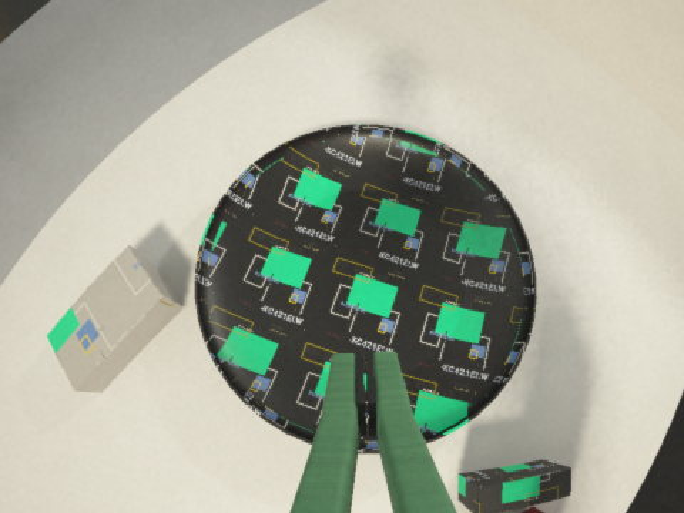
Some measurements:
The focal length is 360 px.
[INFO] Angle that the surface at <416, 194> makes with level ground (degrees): 21
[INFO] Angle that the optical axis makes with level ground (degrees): 69
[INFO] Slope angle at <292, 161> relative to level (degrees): 36
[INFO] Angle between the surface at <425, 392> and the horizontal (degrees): 24
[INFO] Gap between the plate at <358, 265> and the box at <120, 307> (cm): 2.0
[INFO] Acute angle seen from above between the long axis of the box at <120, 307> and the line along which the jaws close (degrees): 43
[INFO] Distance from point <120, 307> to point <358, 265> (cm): 16.4
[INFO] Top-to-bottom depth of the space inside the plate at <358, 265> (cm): 2.6
